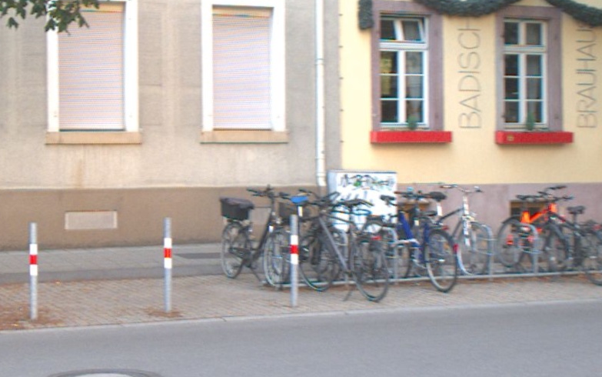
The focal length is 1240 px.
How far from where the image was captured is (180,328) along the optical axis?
38.5ft

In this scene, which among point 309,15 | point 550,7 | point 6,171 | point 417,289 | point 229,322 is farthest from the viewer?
point 550,7

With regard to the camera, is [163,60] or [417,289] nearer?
[417,289]

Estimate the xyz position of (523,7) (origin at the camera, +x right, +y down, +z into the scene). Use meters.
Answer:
(3.90, -3.05, 22.25)

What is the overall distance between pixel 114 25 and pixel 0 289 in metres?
5.73

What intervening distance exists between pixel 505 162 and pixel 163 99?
21.0 ft

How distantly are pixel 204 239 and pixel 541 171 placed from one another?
6.53 meters

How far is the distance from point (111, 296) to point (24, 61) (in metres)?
5.49

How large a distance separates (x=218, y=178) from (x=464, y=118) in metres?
4.65

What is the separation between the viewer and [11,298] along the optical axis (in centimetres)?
1401

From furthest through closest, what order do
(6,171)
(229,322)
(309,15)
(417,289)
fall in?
1. (309,15)
2. (6,171)
3. (417,289)
4. (229,322)

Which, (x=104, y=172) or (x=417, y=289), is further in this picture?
(x=104, y=172)

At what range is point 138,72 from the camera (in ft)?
63.0

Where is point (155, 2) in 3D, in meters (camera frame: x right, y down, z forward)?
(-2.27, -2.77, 19.29)

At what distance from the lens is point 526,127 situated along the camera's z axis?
21996 mm

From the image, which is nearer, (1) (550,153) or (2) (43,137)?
(2) (43,137)

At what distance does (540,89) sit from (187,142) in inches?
283

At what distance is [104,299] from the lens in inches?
544

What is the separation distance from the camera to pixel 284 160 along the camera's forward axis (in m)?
20.3

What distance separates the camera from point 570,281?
15.9 metres

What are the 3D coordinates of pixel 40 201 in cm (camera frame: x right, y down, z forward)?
(-393, 20, 1852)

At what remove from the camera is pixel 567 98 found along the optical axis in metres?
22.7

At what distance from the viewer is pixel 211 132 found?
1971 cm
